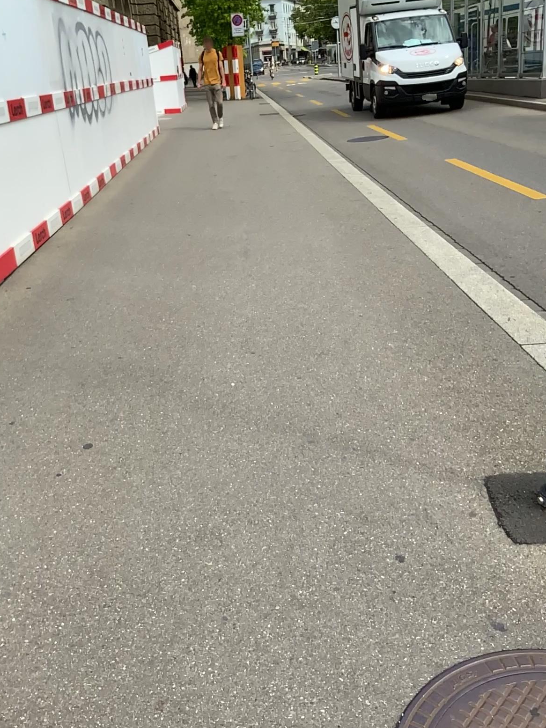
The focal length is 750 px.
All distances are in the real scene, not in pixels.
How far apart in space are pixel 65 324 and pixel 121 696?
2691 mm

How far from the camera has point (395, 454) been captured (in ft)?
8.68

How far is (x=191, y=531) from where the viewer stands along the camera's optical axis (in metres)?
2.27

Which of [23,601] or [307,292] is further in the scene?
[307,292]

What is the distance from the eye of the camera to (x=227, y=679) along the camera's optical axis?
5.73ft

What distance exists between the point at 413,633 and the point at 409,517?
0.48 metres

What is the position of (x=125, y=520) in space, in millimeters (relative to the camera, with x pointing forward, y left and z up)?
(2332, 455, -482)

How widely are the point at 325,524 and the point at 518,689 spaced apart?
740 mm

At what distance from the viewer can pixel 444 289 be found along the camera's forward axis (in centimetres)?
446

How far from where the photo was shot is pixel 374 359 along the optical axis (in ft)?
11.3

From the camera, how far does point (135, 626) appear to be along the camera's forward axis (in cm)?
191

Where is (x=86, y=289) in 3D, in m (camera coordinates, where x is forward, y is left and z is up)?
(4.69, 1.17, 0.47)

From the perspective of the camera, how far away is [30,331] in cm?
402

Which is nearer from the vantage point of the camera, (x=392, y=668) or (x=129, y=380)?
(x=392, y=668)

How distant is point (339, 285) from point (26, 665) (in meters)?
3.16

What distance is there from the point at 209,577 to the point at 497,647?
76cm

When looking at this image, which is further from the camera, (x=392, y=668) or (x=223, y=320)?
(x=223, y=320)

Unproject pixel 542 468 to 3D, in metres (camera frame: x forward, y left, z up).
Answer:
(2.55, -0.91, -0.35)

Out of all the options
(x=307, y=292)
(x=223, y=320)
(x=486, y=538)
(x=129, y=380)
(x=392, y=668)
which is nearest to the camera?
(x=392, y=668)

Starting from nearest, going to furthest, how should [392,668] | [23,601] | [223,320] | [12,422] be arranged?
1. [392,668]
2. [23,601]
3. [12,422]
4. [223,320]

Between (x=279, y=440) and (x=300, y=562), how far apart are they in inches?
28.0

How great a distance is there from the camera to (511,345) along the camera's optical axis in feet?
11.8

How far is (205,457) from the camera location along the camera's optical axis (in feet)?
8.78
